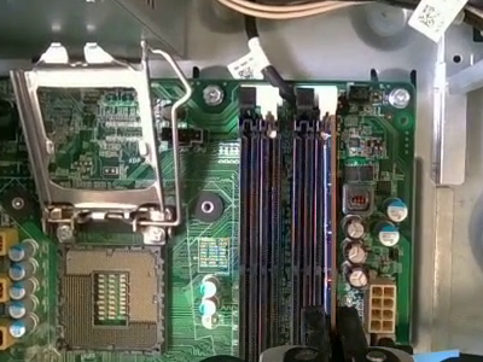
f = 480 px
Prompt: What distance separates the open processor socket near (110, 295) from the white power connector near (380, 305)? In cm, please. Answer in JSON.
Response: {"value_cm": 10.5}

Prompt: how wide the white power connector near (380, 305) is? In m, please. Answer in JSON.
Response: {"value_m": 0.012}

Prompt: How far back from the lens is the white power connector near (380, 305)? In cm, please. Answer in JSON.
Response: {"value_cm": 17.7}

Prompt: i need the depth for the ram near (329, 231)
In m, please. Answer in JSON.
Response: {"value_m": 0.174}

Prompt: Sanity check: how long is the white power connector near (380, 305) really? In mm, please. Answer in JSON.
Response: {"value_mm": 20}

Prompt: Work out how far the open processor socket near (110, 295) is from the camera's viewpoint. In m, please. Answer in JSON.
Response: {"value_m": 0.188}

